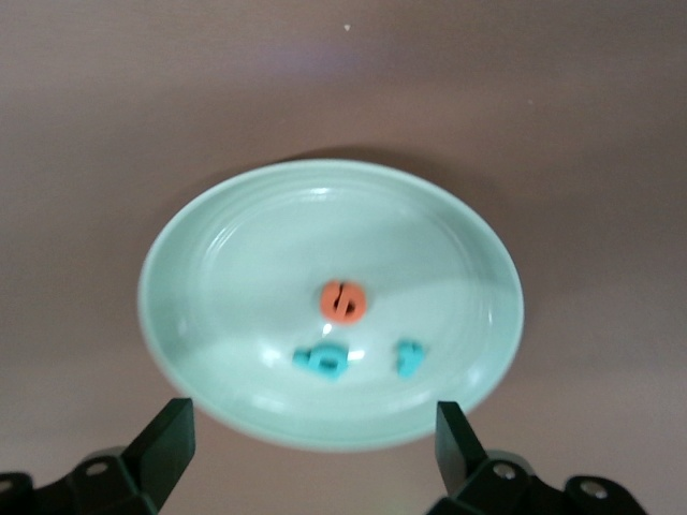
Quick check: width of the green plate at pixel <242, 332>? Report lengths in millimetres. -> 193mm
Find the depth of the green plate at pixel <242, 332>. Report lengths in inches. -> 9.8in
